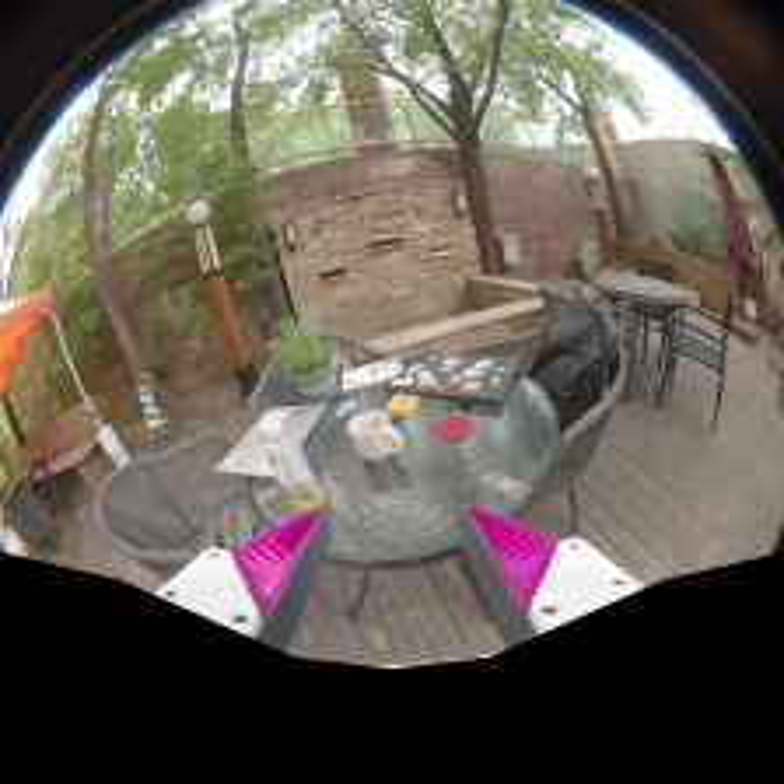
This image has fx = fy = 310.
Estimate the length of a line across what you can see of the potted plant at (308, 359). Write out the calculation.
Physical span ≈ 30.2 cm
Edge pixels: (279, 322), (335, 394)
Span in the image = √((335 − 279)² + (394 − 322)²) = 91 px
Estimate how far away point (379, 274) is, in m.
3.625
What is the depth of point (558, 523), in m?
1.085
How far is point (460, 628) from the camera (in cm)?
83.2
